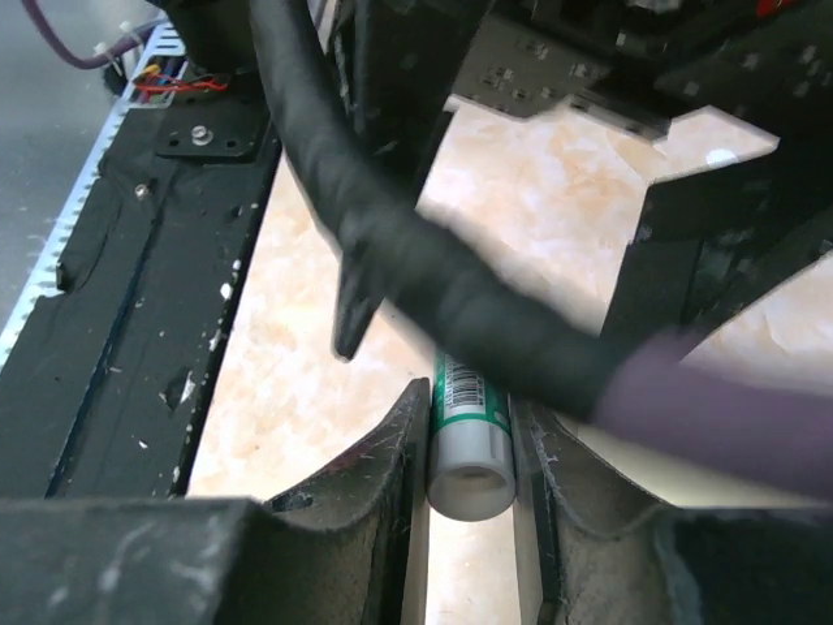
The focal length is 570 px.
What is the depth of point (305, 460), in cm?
29.0
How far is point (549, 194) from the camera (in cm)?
36.2
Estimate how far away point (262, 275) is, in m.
0.34
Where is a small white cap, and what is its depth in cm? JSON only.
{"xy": [473, 487], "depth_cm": 11.6}
